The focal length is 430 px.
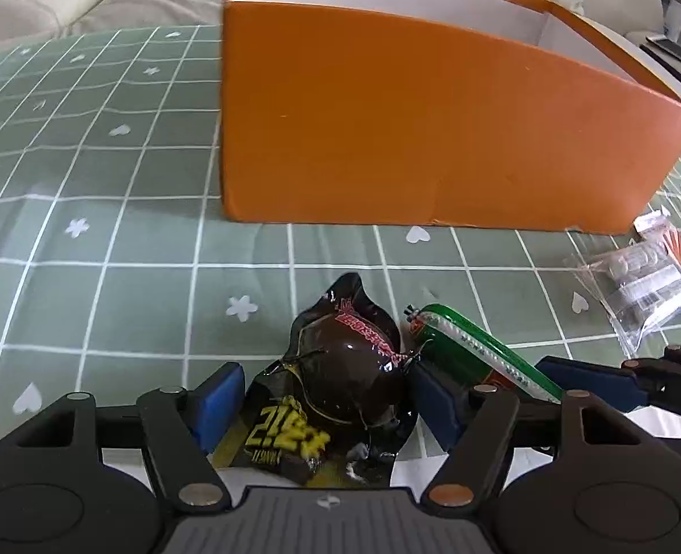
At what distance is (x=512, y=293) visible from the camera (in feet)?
0.72

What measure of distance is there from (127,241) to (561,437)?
20.5 cm

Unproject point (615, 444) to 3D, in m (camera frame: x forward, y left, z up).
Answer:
(0.070, -0.057, -0.035)

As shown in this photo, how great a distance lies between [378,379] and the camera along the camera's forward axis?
138 millimetres

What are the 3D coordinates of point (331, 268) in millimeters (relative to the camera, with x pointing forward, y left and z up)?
(210, 5, 4)

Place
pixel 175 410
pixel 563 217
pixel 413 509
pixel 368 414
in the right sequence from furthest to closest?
pixel 563 217 > pixel 368 414 > pixel 175 410 > pixel 413 509

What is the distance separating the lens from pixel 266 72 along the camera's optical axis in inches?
6.02

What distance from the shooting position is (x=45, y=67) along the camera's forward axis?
12.20 inches

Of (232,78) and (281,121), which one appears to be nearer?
(232,78)

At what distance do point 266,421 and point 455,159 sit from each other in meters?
0.15

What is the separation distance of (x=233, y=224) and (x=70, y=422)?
0.505ft

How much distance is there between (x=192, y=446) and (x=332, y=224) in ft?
0.56

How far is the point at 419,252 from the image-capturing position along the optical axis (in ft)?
0.74

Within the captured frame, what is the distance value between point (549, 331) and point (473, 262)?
58 mm

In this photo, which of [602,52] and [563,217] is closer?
[563,217]

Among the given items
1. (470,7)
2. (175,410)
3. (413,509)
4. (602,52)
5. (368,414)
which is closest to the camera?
(413,509)

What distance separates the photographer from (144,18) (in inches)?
16.63

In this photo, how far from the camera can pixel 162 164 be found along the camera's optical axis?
240 mm

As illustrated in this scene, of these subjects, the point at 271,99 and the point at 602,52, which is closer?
the point at 271,99

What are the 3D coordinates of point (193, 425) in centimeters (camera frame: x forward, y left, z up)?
(9.1, 3.4, -3.5)

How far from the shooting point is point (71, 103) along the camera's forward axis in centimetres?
27.1

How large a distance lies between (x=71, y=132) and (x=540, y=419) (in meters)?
0.32

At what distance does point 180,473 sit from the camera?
0.208 ft
